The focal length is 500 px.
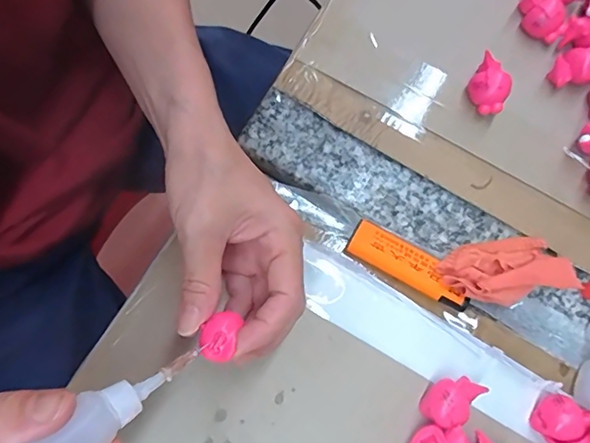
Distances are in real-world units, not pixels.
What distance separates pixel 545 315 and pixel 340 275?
130 mm

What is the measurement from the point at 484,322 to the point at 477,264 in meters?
0.038

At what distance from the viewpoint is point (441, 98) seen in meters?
0.334

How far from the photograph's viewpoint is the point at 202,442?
0.938 ft

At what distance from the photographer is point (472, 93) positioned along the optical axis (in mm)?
324

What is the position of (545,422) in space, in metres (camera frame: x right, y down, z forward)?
(0.143, 0.115, 0.285)

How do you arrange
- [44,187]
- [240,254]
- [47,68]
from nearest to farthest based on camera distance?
[240,254]
[47,68]
[44,187]

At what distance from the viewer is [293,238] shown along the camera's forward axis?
0.850ft

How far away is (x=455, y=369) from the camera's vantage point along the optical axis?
0.978ft

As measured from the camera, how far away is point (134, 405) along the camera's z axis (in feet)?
0.694

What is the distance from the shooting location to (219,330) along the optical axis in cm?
24.5

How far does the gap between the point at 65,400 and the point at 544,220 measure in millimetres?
287

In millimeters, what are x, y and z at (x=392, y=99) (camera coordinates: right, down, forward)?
(65, -81, 331)

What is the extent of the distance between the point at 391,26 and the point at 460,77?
0.059m

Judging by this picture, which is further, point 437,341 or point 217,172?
point 437,341

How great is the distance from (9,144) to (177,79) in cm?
12.9

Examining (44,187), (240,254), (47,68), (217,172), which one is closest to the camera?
(217,172)

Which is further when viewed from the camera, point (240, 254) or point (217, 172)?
point (240, 254)

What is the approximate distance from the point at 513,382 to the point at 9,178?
0.355 m

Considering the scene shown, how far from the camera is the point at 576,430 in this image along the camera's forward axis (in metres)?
0.280

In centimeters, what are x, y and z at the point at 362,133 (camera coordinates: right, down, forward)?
(4.5, -5.8, 33.0)

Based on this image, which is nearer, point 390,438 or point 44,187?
point 390,438

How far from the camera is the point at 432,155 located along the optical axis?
0.326 m
